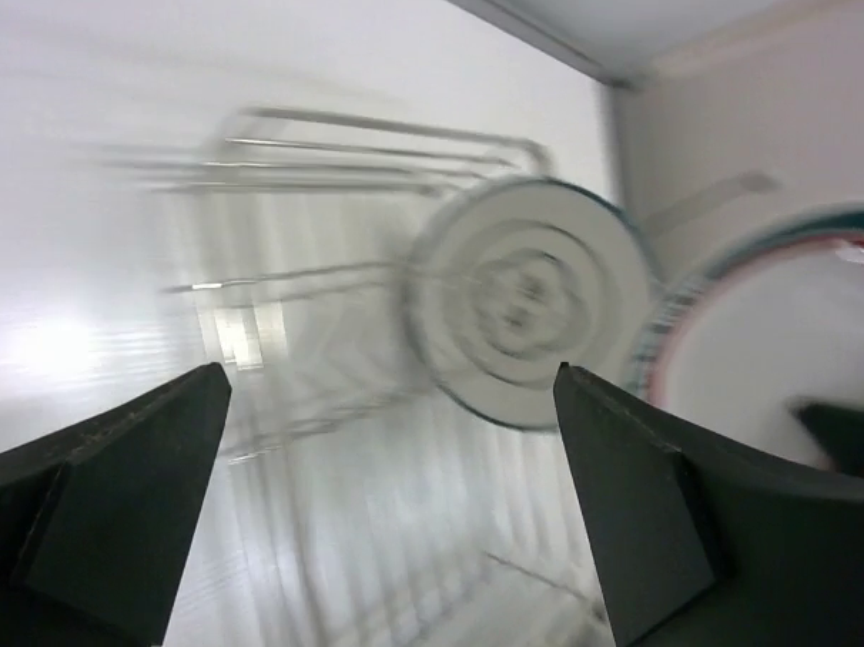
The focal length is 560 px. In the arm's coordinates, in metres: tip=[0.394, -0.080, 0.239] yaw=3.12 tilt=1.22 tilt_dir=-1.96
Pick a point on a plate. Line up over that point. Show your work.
Plate: pixel (532, 275)
Where the gripper would land: (111, 397)
Error right in the picture ≈ 0.278 m
Error up in the picture ≈ 0.099 m
Picture right, in the arm's axes = (cos(yaw), sin(yaw)) = (cos(3.12), sin(3.12)) = (-1.000, 0.022)
Picture up, in the arm's axes = (-sin(yaw), cos(yaw)) = (-0.022, -1.000)
Move = error right * picture right + error up * picture up = 0.278 * (-1.000, 0.022) + 0.099 * (-0.022, -1.000) = (-0.280, -0.093) m
Goal = tip + move = (0.394, -0.080) + (-0.280, -0.093) = (0.114, -0.173) m
Length of the move = sqrt((-0.280)^2 + (-0.093)^2) = 0.295 m
Lined up before the move (within 0.02 m)? 0.295 >= 0.02, so no
